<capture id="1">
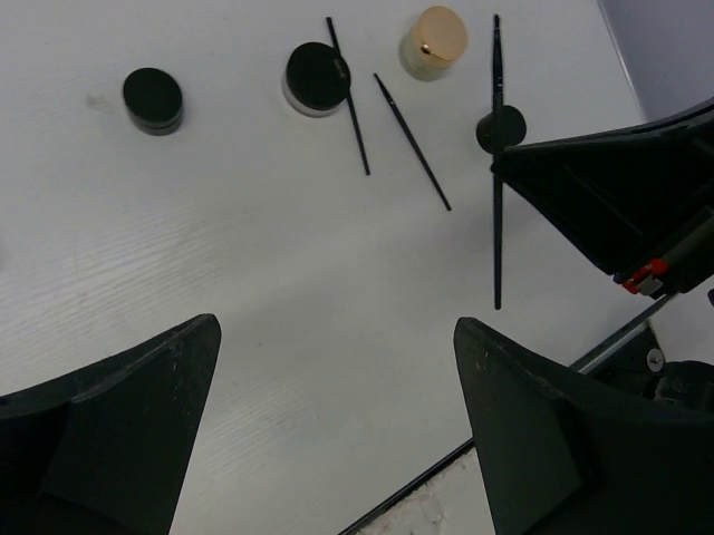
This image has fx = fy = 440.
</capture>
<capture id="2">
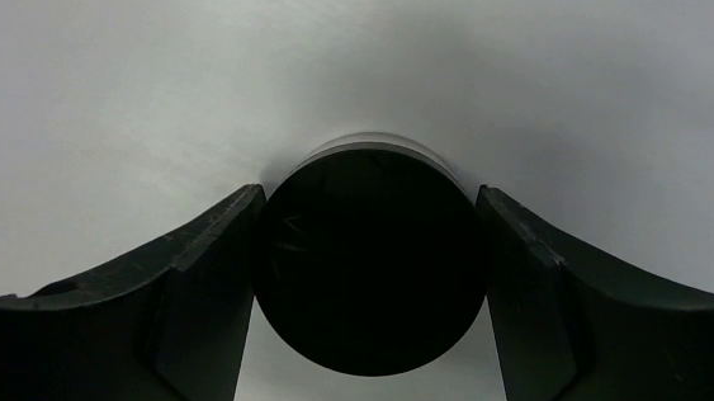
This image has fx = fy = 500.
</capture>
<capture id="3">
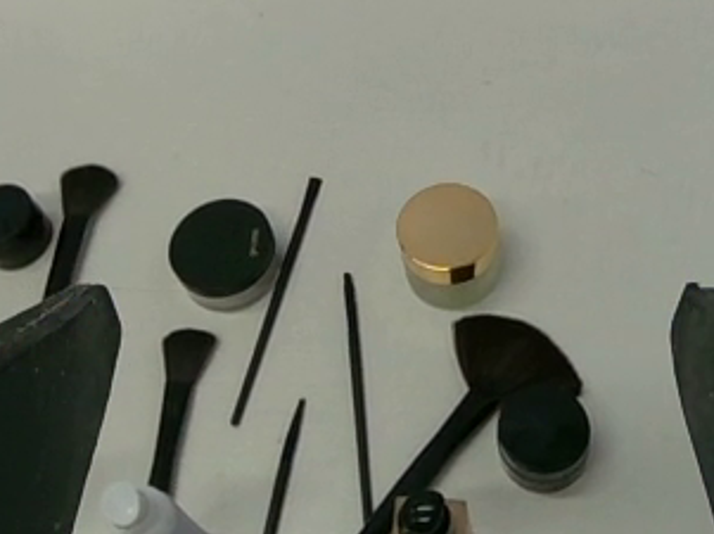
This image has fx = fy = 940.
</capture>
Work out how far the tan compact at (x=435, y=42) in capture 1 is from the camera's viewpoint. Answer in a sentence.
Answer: I'd say 16.5 inches.
